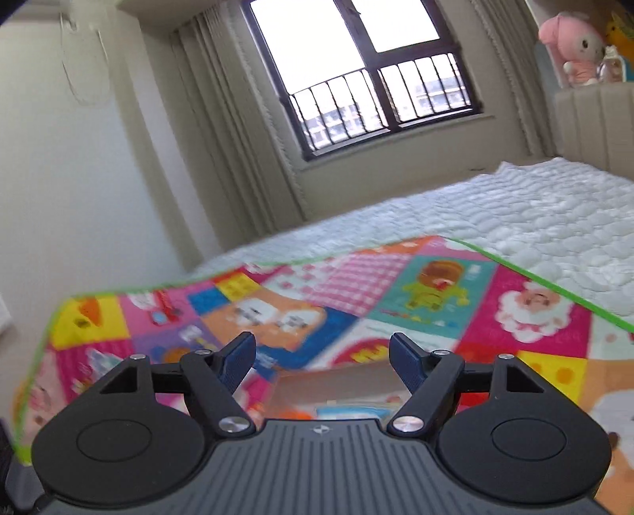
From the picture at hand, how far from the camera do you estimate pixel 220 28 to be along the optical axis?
5.050 ft

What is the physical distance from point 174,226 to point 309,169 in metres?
1.020

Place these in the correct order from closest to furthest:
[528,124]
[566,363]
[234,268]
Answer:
[566,363]
[234,268]
[528,124]

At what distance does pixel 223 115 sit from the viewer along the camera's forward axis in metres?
1.814

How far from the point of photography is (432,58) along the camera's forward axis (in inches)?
62.20

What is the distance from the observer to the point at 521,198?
28.41 inches

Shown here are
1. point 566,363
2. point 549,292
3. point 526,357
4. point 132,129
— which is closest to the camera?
point 566,363

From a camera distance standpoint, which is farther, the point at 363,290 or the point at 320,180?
the point at 320,180

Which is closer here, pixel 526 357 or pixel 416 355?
pixel 416 355

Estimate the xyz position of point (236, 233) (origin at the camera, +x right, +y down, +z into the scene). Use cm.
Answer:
(-62.4, -25.0, 209.8)

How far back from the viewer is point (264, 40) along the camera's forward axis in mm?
1716

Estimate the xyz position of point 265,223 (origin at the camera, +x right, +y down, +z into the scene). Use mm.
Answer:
(-404, -323, 2087)

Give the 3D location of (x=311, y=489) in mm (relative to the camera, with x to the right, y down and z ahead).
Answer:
(-2, 36, 39)

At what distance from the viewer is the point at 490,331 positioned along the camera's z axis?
13.90 inches

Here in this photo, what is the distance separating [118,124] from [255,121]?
0.937 m

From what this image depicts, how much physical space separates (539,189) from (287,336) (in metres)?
0.874

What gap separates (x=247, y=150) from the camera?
188.9 cm

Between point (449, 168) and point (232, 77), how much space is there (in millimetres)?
1645

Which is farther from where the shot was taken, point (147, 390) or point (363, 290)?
point (363, 290)

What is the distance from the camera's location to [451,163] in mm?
1813

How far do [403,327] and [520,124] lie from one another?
2.011 meters

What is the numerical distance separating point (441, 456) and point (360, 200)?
207.7 cm

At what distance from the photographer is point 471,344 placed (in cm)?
35.3
